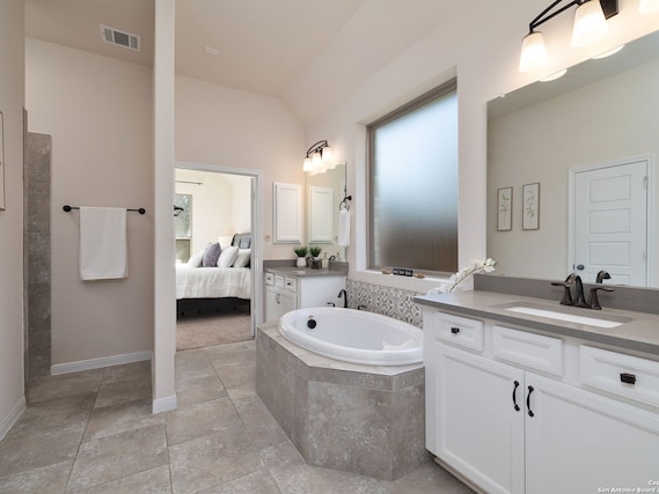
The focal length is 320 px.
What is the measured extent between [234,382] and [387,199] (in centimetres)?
214

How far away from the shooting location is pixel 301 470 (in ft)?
5.35

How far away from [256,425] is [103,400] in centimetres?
123

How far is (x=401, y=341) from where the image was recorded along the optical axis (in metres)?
2.33

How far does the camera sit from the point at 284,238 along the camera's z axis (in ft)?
13.4

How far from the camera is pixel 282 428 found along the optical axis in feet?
6.53

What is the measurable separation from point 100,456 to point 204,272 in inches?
123

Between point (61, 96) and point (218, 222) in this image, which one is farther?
point (218, 222)

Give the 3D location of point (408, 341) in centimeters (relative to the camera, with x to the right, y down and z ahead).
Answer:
(53, 64, 219)

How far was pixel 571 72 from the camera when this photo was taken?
1.61 m

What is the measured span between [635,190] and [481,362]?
39.2 inches

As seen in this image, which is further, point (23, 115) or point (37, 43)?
point (37, 43)

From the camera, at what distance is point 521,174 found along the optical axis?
6.07 feet

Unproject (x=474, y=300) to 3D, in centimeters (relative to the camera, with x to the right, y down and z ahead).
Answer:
(73, 27, 164)

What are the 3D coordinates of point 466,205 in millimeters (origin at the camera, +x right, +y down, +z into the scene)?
(904, -276, 2146)

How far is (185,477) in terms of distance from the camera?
1574 mm

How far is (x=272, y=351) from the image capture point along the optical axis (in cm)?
215

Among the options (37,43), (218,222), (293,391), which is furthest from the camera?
(218,222)

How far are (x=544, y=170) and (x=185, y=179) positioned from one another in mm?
6557

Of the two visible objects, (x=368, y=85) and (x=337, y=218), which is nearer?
(x=368, y=85)

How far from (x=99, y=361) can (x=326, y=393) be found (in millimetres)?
2567

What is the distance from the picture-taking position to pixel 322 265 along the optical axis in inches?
151

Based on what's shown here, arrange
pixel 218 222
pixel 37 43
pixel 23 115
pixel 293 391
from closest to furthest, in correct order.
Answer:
pixel 293 391 < pixel 23 115 < pixel 37 43 < pixel 218 222
